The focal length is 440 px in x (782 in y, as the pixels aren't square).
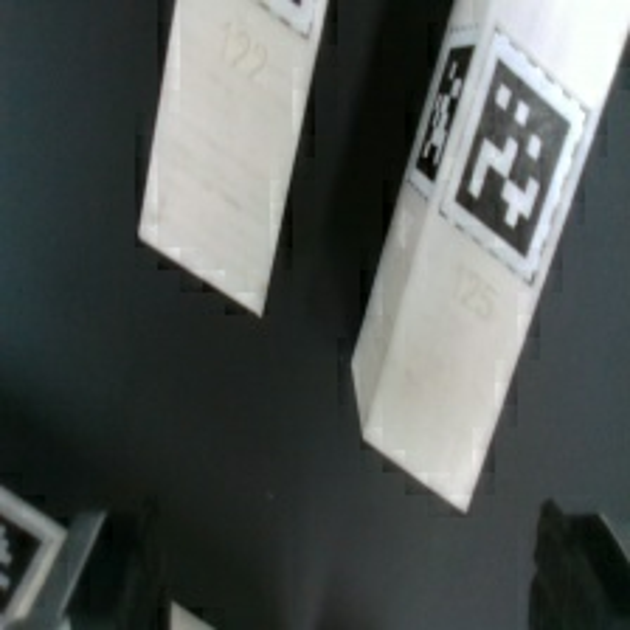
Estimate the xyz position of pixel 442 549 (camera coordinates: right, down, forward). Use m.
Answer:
(0.042, 0.046, 0.153)

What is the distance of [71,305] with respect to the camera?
0.134 metres

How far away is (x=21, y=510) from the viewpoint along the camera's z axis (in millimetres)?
140

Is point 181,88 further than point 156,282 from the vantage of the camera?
No

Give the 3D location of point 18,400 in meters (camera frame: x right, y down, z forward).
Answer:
(-0.094, 0.016, 0.138)

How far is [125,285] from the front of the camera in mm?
134

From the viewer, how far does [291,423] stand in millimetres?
143

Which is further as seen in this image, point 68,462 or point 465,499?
point 68,462

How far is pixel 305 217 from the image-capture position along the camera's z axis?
13.3 cm

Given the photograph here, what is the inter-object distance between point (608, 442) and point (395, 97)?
0.098 m

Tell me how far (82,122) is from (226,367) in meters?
0.056

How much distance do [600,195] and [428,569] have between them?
87 millimetres

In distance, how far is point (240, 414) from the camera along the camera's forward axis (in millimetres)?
142

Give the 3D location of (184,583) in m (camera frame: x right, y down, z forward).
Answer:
(-0.046, 0.052, 0.151)

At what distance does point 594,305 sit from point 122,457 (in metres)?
0.153

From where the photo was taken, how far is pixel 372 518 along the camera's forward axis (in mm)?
150

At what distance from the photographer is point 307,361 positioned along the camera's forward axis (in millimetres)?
140

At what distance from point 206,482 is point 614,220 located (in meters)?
0.136

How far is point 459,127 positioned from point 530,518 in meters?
0.092

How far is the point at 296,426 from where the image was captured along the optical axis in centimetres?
14.3

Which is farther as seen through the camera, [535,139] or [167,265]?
[167,265]
